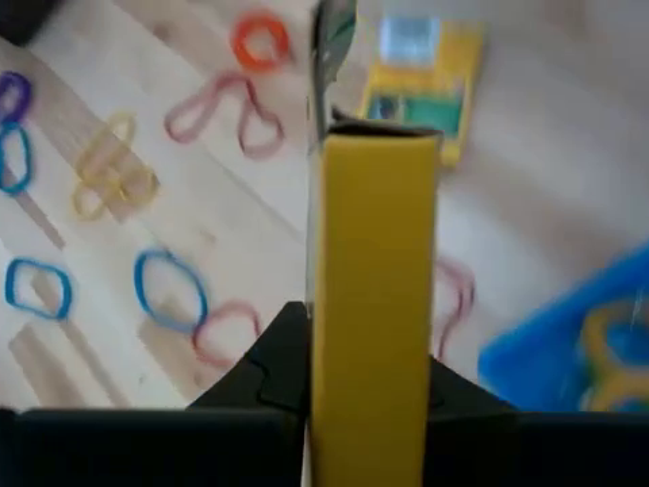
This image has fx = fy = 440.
Prompt: Quick one: the small yellow-green cardboard crayon box at [372, 257] or the spot at [492, 359], which is farther out from the camera?
Response: spot at [492, 359]

Prompt: Quick one: the spot at [157, 394] or the spot at [57, 163], which is farther out from the camera?
Response: spot at [57, 163]

Prompt: Quick one: the spot at [546, 299] or the spot at [363, 100], which is farther out from the camera?
Response: spot at [363, 100]

Prompt: Depth to the spot at [88, 315], please. (in mm)
Response: 317

Prompt: camera to the spot at [239, 276] distance pls
(in mm)
Response: 306

